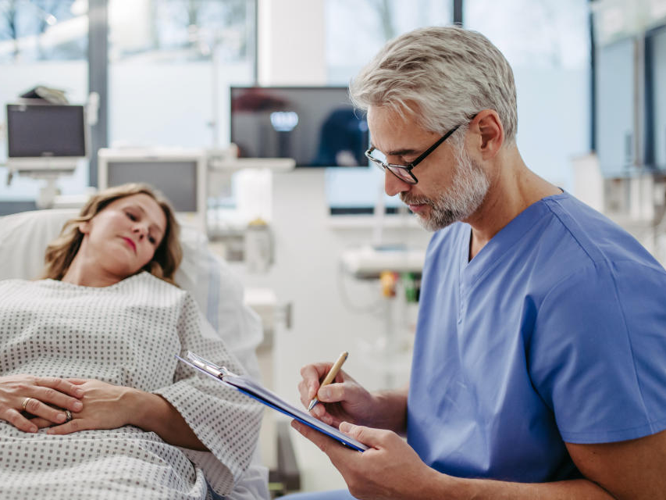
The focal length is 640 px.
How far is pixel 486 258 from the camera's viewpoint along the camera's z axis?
115 centimetres

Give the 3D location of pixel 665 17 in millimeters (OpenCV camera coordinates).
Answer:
(1556, -1087, 2997)

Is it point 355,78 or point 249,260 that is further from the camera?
point 249,260

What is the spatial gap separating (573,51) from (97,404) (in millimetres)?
3565

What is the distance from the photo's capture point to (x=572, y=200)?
1.10 m

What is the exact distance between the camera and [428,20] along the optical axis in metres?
3.69

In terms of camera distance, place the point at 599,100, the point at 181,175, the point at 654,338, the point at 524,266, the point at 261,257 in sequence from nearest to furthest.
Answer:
the point at 654,338 < the point at 524,266 < the point at 181,175 < the point at 261,257 < the point at 599,100

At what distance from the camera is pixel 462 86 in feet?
3.32

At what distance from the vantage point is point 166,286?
5.39ft

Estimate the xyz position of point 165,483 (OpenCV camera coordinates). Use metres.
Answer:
(-0.29, 0.41, 1.12)

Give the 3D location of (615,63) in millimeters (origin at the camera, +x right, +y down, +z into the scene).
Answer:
(1490, -981, 3376)

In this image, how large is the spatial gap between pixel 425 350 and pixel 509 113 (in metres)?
0.51

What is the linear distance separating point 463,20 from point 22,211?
2.67 m

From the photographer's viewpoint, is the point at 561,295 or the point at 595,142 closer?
the point at 561,295

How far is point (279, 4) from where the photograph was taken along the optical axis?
10.5 feet

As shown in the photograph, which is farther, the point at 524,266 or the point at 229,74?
the point at 229,74

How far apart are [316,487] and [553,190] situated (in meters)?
1.79

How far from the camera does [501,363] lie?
105cm

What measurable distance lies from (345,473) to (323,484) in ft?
5.57

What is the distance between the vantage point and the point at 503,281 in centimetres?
110

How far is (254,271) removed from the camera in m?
2.95

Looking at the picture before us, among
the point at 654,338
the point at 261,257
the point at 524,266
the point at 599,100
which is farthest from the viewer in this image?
the point at 599,100

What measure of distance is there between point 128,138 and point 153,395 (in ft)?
8.25
